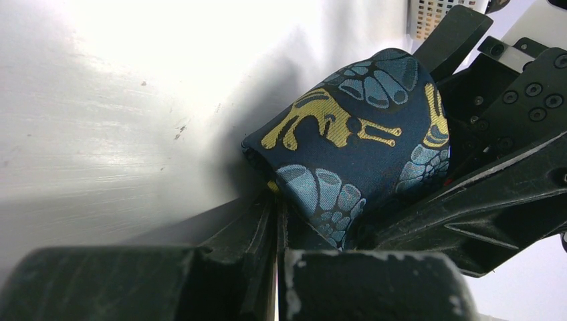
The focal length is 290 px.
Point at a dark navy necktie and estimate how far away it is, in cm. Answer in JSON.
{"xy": [349, 152], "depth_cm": 10.5}
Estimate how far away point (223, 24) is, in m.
0.100
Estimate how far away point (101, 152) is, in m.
0.071
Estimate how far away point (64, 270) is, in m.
0.032
